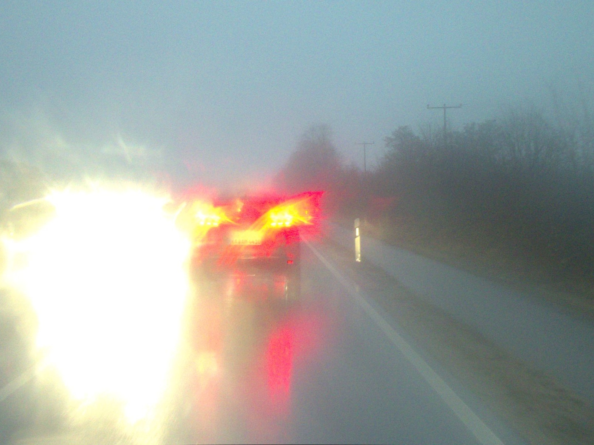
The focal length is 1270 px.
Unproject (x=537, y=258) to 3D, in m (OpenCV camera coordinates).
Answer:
(5.44, 0.81, 28.82)

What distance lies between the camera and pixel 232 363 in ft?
61.7

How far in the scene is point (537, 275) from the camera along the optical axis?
92.9ft

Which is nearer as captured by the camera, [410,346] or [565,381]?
[565,381]

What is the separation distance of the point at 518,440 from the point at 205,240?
37.3 feet

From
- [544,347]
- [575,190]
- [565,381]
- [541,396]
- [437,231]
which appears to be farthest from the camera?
[437,231]

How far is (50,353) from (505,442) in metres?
4.95

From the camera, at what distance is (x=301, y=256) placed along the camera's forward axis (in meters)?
18.9

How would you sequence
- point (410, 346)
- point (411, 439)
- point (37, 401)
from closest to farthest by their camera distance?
point (411, 439)
point (37, 401)
point (410, 346)

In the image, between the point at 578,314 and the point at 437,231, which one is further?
the point at 437,231

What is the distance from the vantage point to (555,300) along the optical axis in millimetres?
21700

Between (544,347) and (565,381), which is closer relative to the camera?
(565,381)

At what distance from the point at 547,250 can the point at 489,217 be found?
693cm

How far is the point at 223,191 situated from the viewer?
18897mm

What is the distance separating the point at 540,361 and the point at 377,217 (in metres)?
18.1

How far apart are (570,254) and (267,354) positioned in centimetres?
950

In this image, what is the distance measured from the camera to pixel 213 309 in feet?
61.7

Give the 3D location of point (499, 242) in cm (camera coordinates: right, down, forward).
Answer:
(572, 57, 3591)

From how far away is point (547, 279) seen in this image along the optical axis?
27.7 meters

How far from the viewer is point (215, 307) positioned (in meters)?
19.0

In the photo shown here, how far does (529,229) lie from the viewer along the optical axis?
29.9 meters

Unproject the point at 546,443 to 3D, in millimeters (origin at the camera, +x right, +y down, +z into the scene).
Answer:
(1658, 1460, 8485)

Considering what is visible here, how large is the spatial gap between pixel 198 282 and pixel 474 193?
88.9 feet
